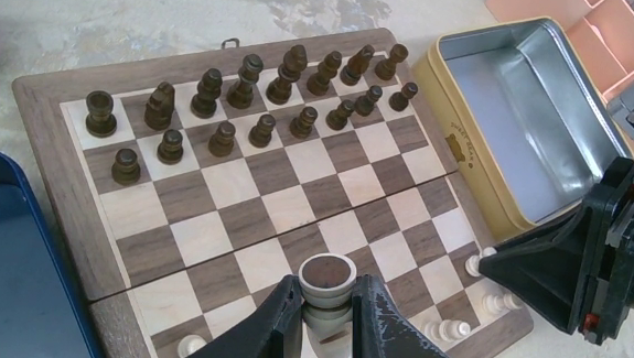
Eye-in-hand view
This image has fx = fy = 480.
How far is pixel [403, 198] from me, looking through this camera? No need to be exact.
0.36 metres

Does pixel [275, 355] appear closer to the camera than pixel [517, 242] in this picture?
yes

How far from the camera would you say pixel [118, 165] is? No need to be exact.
0.28 metres

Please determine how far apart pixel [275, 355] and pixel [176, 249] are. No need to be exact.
0.22 metres

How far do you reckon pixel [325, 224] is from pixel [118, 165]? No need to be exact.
0.13 metres

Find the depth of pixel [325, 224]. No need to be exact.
0.33 metres

